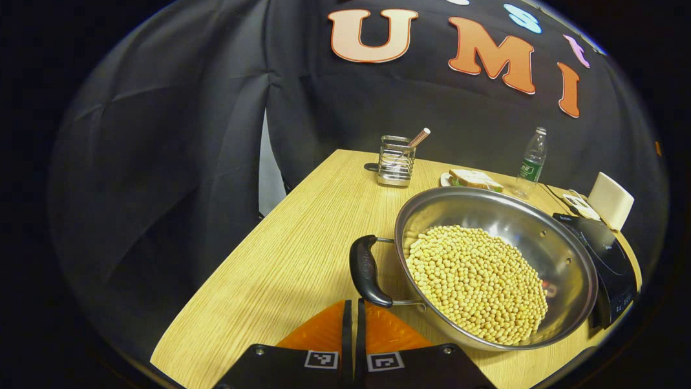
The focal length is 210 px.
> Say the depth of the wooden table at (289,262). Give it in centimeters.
approx. 21.3 cm
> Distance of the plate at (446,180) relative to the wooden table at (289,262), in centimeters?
approx. 41.5 cm
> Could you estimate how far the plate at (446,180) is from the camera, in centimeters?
approx. 46.0 cm
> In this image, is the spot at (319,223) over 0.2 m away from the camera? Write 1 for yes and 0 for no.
1
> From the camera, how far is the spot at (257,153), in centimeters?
approx. 71.0 cm
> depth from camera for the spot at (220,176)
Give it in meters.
approx. 0.588 m
